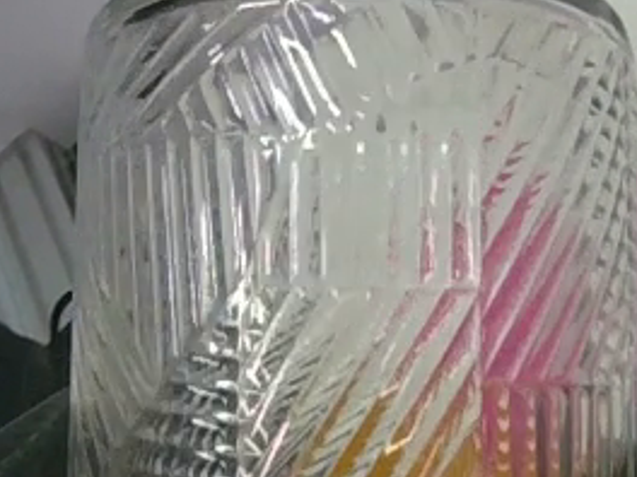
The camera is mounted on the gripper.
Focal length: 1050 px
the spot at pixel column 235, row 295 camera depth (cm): 10.8
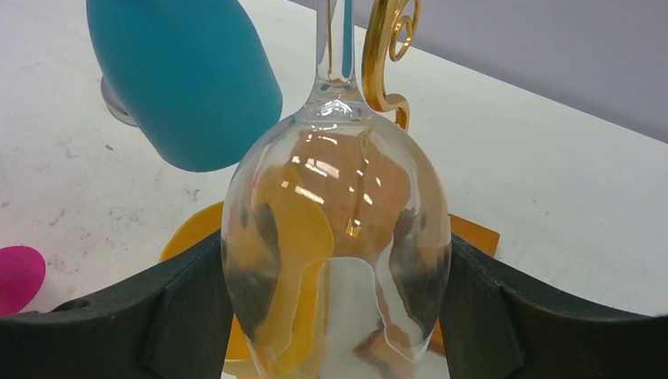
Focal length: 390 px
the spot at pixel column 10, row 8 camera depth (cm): 59.4
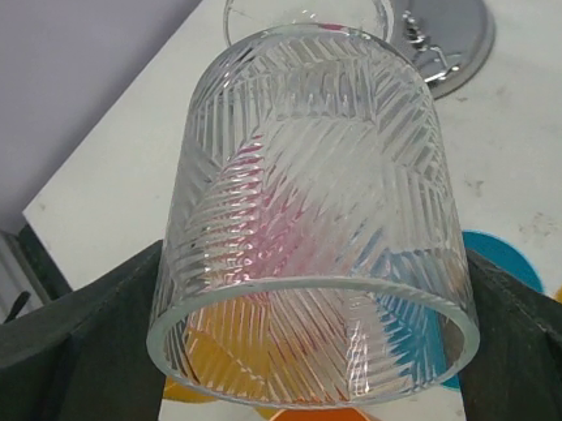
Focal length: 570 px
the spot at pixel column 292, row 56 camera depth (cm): 12.3
